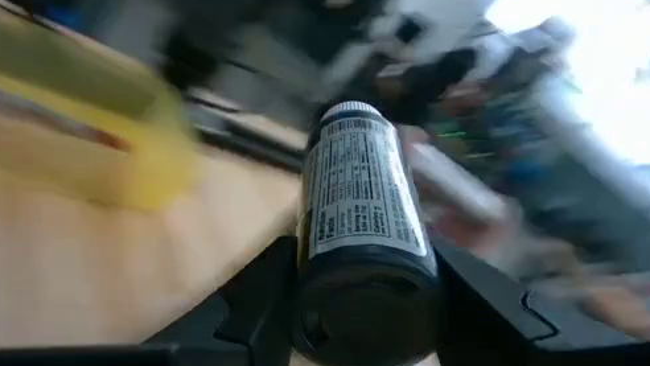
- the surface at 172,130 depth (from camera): 0.5 metres
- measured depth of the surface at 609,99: 3.6 metres
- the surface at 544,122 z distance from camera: 3.8 metres
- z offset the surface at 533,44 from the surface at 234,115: 3.0 metres
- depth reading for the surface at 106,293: 0.3 metres
